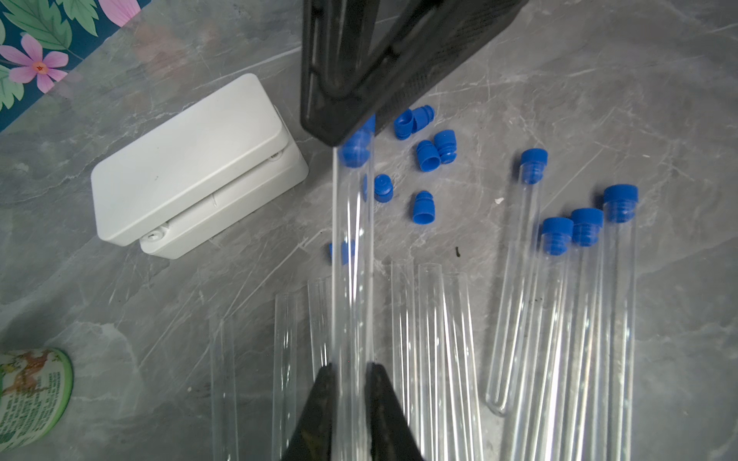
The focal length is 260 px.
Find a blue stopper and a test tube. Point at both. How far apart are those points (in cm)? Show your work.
Blue stopper: at (424, 210), depth ≈ 17.8 cm
Test tube: at (534, 159), depth ≈ 17.5 cm
Offset across the image ≈ 8.1 cm
Depth offset = 17.8 − 17.5 = 0.3 cm
Straight-line distance = √(offset across the image² + depth offset²) = √(8.1² + 0.3²) = 8.1 cm
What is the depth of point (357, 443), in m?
0.075
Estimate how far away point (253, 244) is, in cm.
20.9
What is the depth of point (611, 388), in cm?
14.4
